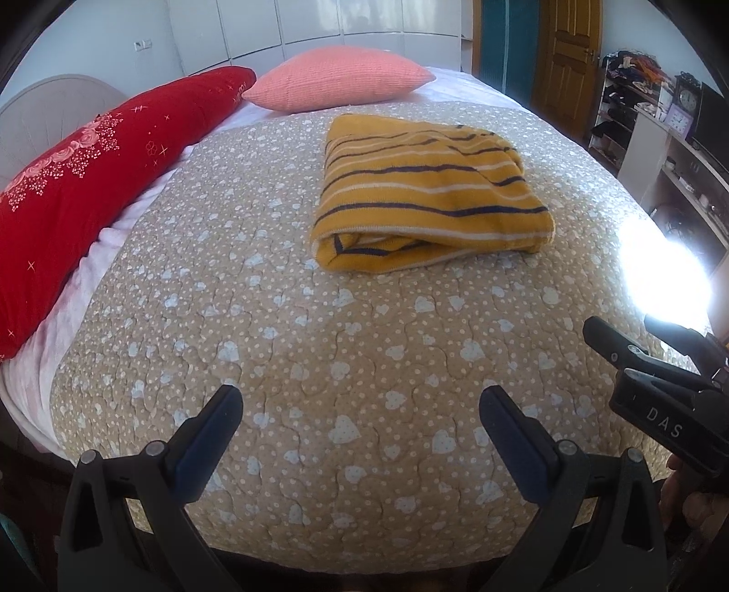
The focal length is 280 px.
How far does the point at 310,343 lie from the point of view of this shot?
roughly 18.8 centimeters
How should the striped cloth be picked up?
Grip all the folded layers together.
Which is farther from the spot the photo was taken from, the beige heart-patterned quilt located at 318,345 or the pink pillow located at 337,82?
the pink pillow
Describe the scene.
A bedroom is seen from above the foot of a bed, with a folded striped cloth lying on a patterned quilt. Bedding and a pillow are at the far and left sides, and a door and cluttered shelves stand in the background. Dark gripper fingers reach in from the bottom, and another gripper marked "DAS" is at the right.
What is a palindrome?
A palindrome is a word or phrase that reads the same forwards and backwards.
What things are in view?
There is a bed with a quilt, a folded striped cloth, a pink pillow, a long red bedding item, shelves, a wooden door and dark grippers.
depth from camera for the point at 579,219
roughly 24.9 centimeters
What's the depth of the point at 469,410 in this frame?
roughly 15.3 centimeters
